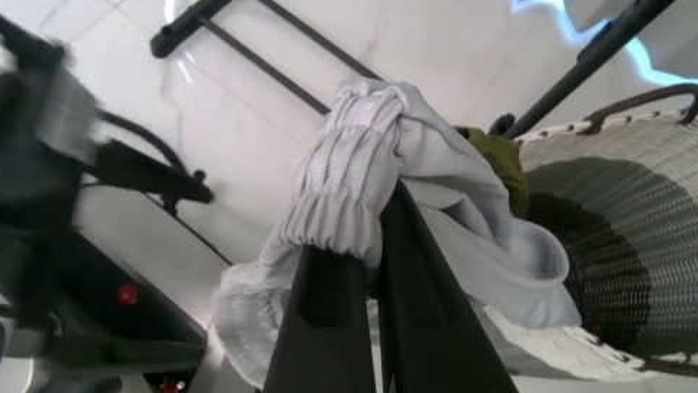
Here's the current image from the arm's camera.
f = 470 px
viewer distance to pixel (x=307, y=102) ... 1.045 metres
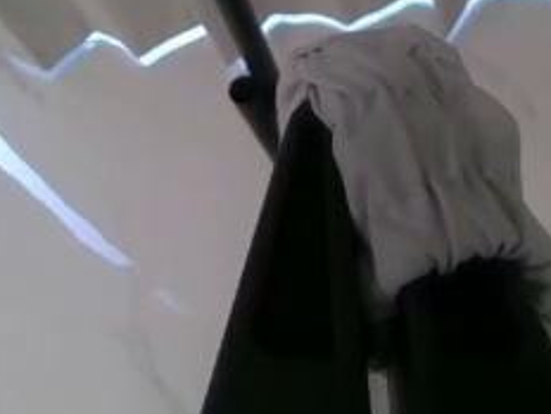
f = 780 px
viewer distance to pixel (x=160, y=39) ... 1.534 metres
